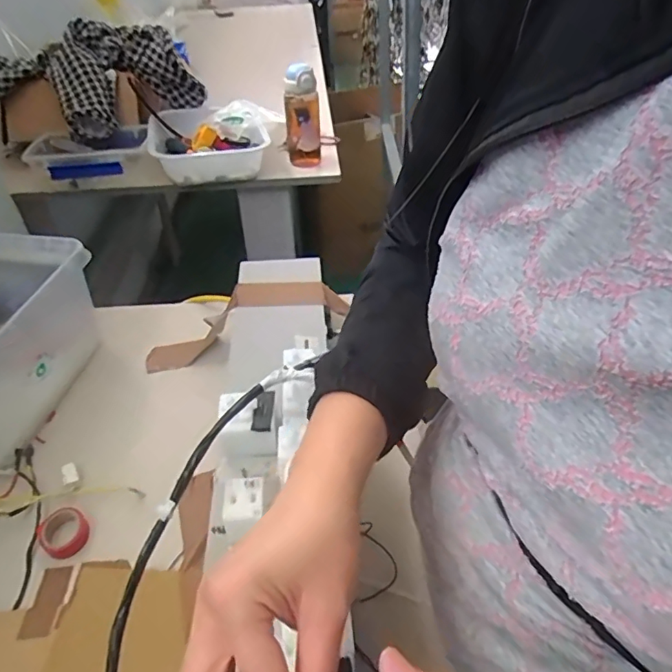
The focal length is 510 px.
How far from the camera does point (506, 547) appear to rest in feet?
1.006

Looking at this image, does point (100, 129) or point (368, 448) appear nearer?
point (368, 448)

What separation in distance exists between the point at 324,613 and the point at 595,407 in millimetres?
149

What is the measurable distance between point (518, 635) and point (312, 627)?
0.142 m

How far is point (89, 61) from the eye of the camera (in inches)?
46.60

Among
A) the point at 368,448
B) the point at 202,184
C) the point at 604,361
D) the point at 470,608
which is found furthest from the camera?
the point at 202,184

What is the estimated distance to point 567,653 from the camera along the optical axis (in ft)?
0.911

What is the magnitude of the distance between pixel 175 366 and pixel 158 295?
200.9 centimetres

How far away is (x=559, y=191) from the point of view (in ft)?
0.697

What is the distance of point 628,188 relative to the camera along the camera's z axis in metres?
0.188

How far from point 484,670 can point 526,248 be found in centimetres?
27.2

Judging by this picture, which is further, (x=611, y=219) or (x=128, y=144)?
(x=128, y=144)

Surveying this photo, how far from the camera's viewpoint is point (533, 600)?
292 mm

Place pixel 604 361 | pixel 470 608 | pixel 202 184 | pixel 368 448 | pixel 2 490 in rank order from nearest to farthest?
pixel 604 361
pixel 368 448
pixel 470 608
pixel 2 490
pixel 202 184

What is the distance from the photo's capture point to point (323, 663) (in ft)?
0.752

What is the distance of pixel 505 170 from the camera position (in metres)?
0.231

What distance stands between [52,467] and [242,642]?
42.6cm

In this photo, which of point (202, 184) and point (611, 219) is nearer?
point (611, 219)

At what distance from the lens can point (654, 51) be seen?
0.583 ft

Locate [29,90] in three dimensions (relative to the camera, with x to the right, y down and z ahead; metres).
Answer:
(-0.703, -0.563, 1.178)

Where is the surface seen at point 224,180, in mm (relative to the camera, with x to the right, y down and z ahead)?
(-243, -341, 1125)

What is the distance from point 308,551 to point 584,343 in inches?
6.20

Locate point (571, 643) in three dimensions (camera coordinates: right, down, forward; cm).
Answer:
(12.7, 16.6, 27.7)
